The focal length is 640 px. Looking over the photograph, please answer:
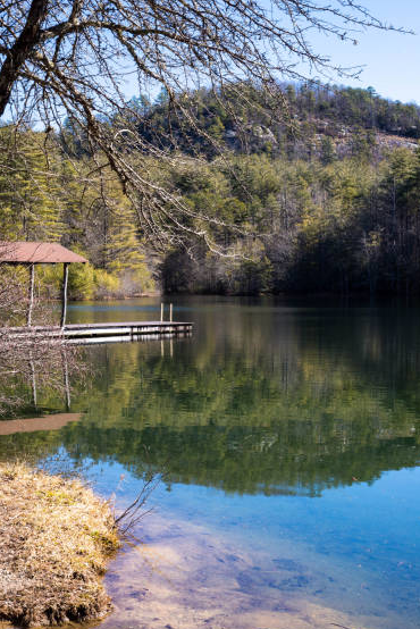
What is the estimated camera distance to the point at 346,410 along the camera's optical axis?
13.1m

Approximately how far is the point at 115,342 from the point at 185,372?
9.04 m

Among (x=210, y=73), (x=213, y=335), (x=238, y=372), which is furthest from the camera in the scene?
(x=213, y=335)

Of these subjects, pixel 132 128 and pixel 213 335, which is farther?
pixel 213 335

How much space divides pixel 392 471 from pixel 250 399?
5510 mm

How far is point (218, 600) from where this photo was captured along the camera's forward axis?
184 inches

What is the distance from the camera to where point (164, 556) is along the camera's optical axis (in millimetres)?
5456

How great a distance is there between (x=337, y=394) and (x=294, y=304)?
3753 cm

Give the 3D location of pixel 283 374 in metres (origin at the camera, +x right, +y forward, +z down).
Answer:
(2.02, 17.54, 1.64)

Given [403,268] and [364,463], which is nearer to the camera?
[364,463]

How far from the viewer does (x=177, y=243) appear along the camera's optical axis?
5.68 meters

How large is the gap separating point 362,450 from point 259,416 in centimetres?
290

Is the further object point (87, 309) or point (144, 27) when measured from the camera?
point (87, 309)

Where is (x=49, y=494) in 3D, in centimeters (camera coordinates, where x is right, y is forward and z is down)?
(-144, 564, 161)

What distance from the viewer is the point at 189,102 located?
204 inches

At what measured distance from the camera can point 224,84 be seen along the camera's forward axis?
486cm

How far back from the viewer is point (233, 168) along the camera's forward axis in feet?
16.1

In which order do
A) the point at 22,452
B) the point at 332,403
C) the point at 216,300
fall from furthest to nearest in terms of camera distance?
the point at 216,300
the point at 332,403
the point at 22,452

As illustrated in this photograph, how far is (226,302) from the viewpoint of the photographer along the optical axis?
184 ft

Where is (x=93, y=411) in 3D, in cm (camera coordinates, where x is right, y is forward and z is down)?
(-233, 1268, 194)

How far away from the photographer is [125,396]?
1435cm

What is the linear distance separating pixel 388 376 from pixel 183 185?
40.4 ft

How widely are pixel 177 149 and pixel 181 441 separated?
6367 millimetres
